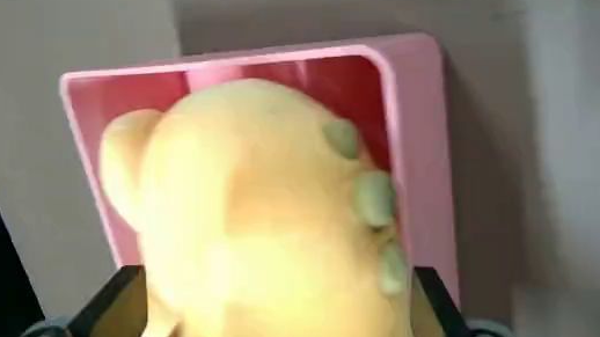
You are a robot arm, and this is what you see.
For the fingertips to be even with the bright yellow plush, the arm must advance 0.020m.
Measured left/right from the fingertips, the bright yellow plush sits 0.011m to the left.
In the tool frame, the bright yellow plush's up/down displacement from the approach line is 0.021m up.
